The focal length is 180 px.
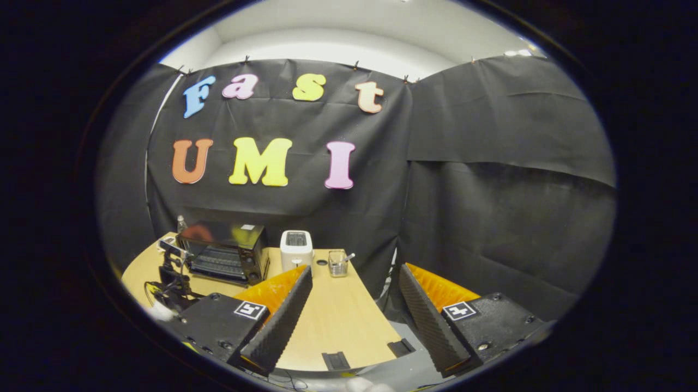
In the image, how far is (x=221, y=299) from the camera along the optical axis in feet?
0.209

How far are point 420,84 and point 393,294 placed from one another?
5.981 ft

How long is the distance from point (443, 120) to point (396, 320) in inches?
74.05

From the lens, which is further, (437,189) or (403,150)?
(403,150)

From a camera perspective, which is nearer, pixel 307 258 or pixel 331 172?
pixel 307 258

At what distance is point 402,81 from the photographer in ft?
3.212

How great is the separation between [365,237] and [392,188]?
1.260ft

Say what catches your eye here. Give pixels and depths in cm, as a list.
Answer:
- oven (226,245): 45.5 cm

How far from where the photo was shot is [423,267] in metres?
0.856

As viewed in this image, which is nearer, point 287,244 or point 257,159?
point 287,244

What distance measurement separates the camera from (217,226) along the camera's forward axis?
1.901 feet

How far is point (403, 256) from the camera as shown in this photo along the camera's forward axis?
1058mm

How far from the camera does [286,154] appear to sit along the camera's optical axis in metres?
0.899

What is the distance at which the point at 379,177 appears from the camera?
1.051m

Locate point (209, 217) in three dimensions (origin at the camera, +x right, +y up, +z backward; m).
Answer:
(-0.801, -0.116, -0.757)

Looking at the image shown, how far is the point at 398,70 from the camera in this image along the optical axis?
0.967 metres

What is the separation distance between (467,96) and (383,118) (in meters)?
0.548

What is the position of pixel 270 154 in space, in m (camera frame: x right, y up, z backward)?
(-0.443, 0.283, -0.877)
